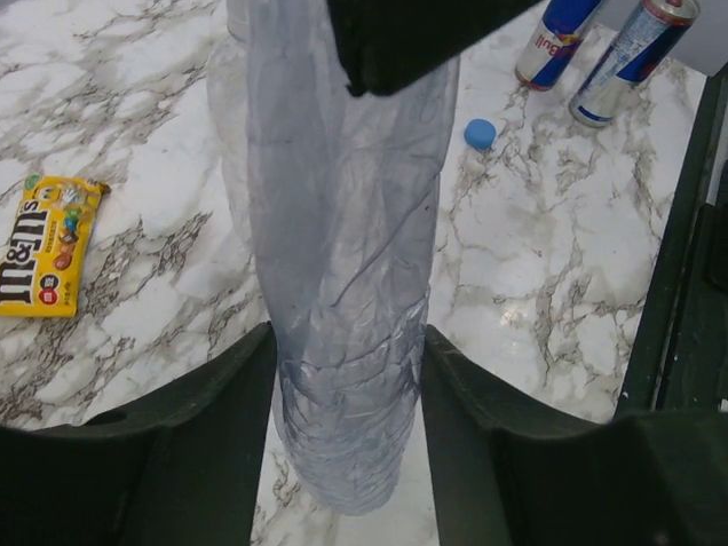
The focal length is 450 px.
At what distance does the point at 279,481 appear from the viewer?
0.111m

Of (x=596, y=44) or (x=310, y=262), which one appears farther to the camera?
(x=596, y=44)

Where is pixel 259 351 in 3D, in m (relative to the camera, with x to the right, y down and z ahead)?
(-0.028, 0.021, 0.118)

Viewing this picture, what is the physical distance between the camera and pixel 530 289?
404 millimetres

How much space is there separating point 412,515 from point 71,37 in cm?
56.6

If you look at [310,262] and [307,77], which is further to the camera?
[310,262]

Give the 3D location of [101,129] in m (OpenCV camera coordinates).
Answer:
(-0.243, -0.132, 0.413)

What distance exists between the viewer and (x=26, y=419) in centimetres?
29.7

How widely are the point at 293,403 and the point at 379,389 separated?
0.084ft

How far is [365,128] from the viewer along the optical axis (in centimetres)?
8.7

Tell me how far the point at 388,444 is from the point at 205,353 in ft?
0.760

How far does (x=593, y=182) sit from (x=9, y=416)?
0.550 meters

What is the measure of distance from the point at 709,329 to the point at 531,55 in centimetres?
34.1

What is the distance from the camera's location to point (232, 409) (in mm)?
81

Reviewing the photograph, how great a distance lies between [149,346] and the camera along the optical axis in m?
0.331

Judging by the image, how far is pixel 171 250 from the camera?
36.8cm

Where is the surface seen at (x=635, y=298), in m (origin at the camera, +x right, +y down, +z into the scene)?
(0.256, 0.024, 0.417)

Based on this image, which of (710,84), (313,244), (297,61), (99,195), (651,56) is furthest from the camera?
(710,84)

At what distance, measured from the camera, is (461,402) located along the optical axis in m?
0.085

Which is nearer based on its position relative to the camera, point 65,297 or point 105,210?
point 65,297

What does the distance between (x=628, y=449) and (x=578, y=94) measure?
56.7cm

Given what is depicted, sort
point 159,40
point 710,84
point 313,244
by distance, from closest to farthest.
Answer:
point 313,244, point 159,40, point 710,84

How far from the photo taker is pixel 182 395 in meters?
0.088
